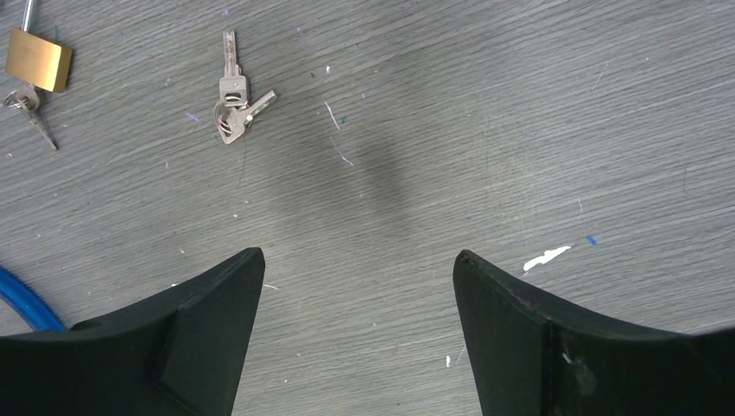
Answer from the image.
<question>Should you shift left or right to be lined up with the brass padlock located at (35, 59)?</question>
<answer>left</answer>
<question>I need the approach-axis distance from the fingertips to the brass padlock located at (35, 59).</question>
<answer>113 mm</answer>
